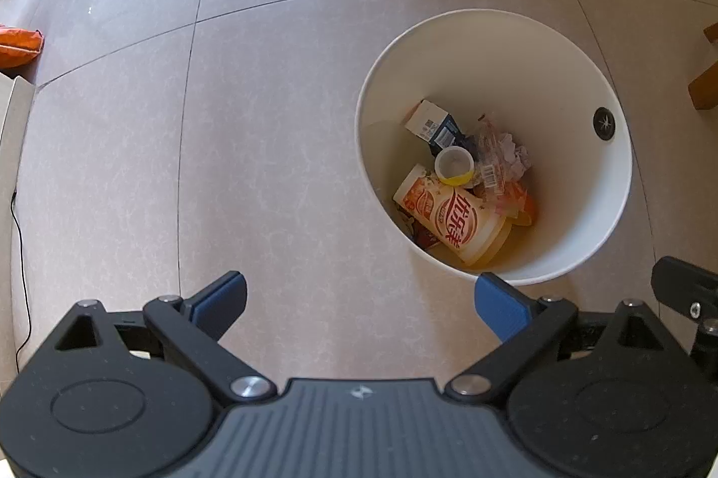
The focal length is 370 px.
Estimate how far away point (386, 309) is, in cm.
50.4
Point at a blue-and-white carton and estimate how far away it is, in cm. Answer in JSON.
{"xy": [430, 121], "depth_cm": 41.8}
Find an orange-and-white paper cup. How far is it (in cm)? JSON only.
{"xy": [451, 221], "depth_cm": 41.6}
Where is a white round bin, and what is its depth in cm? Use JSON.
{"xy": [557, 50], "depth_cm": 30.5}
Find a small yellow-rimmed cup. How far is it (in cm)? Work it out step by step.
Pixel: (453, 166)
Endpoints: (454, 145), (455, 187)
Size in the image = √((455 − 454)² + (187 − 145)²) = 42 px
Physical size ≈ 4.9 cm
Distance from the camera = focal length × physical size ÷ size in the image = 370 × 4.9 ÷ 42 = 43.2 cm
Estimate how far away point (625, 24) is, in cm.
56.7
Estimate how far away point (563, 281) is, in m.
0.488
